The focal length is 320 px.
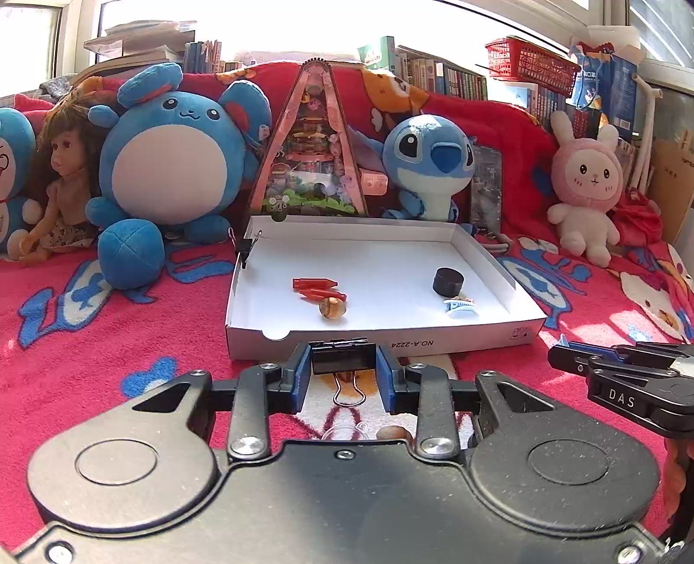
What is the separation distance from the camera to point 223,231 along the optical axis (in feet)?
1.329

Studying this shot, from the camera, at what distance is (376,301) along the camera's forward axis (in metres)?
0.332

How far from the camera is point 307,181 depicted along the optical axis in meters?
0.428

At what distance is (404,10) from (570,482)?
86.0 centimetres

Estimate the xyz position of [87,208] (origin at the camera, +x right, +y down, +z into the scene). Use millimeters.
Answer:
(-317, -80, 299)

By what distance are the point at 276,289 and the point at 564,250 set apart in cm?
52.6

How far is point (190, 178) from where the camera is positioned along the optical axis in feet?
1.119

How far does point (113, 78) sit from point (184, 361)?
0.443 metres

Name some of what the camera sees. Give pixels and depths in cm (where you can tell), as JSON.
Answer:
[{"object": "red blanket", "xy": [108, 346], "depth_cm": 22.4}, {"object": "black metal binder clip", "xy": [343, 356], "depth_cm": 14.5}, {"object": "white cardboard tray", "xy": [391, 341]}]

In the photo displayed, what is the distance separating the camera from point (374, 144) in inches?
18.22

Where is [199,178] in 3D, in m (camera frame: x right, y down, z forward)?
(-0.174, -0.113, 0.348)

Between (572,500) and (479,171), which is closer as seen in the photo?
(572,500)

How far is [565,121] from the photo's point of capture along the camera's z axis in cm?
51.7

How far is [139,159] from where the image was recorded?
0.989 feet

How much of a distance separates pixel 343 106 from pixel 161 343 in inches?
16.82

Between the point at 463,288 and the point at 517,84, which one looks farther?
the point at 517,84

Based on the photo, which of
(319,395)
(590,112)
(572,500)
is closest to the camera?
(572,500)

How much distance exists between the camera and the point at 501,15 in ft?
1.809
